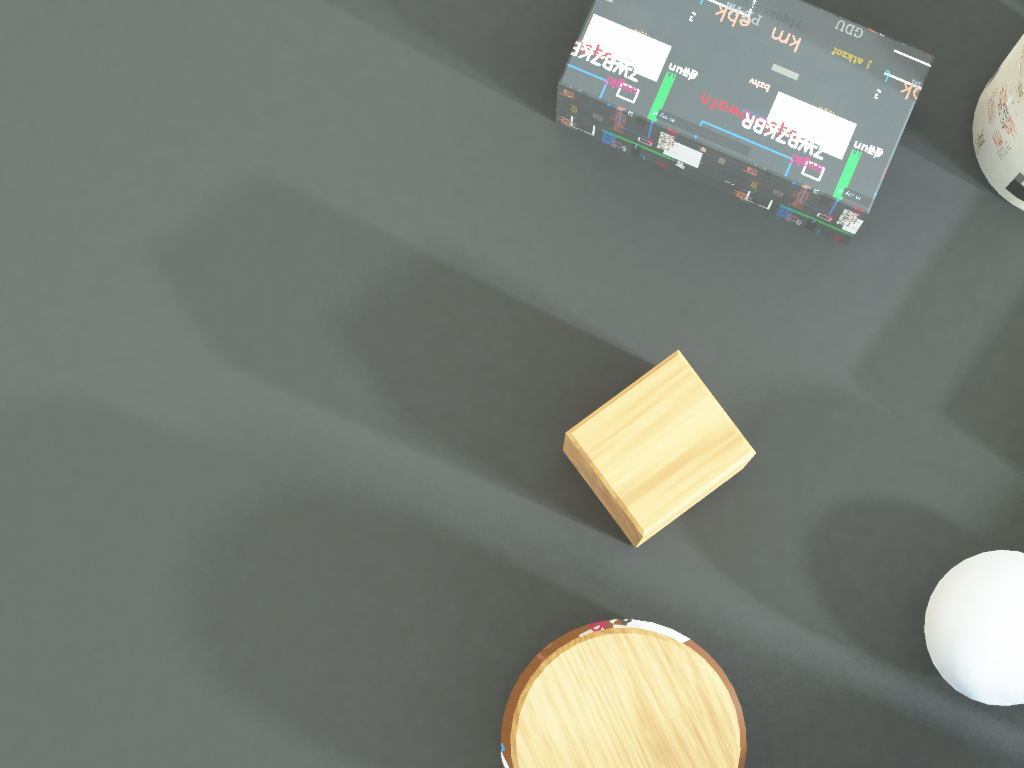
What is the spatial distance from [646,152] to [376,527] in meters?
0.17

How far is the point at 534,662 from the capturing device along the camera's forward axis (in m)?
1.10

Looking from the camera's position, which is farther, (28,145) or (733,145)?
(28,145)

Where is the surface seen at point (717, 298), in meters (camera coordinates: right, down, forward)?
(0.078, -0.032, 1.190)

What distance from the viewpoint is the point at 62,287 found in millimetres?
1190

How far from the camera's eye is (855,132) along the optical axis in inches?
44.13

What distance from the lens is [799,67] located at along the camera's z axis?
3.686ft

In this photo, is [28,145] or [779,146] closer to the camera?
[779,146]

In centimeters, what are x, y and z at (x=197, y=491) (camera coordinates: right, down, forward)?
(-11.8, 4.0, 118.2)

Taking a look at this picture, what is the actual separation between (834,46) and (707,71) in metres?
0.05

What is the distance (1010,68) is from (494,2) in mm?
210

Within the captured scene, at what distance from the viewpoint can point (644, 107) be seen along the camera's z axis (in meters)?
1.12

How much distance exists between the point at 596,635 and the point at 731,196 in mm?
201

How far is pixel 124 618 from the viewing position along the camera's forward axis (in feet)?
3.86

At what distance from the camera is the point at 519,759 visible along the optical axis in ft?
3.53

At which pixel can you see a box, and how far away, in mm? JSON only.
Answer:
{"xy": [748, 100], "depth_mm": 1122}

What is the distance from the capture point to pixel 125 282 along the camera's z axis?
119.1 centimetres
